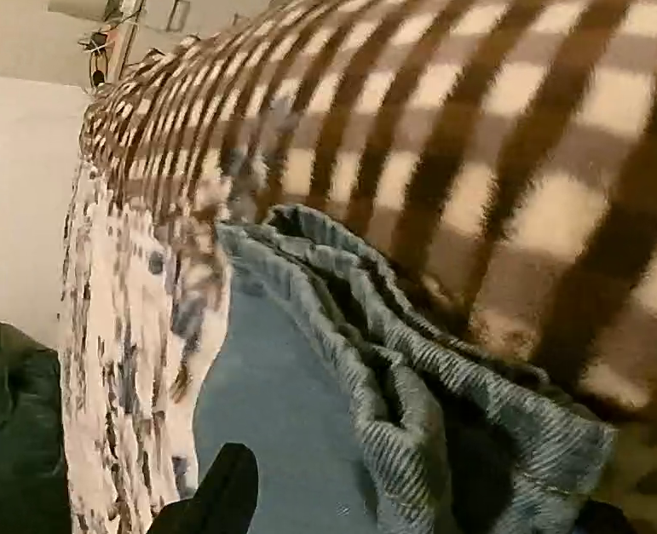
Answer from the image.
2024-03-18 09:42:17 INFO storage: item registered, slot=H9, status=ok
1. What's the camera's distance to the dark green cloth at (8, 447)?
Depth: 1.41 metres.
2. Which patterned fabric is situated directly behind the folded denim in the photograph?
The checked fabric.
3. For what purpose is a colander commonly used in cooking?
A colander is commonly used to drain liquid from foods such as pasta or washed vegetables.
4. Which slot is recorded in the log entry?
The slot recorded in the log entry is H9.
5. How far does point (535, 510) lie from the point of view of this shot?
Looks like 0.08 metres.
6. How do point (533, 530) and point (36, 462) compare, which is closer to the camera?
Point (533, 530) is closest.
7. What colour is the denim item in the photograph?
The denim item is blue.
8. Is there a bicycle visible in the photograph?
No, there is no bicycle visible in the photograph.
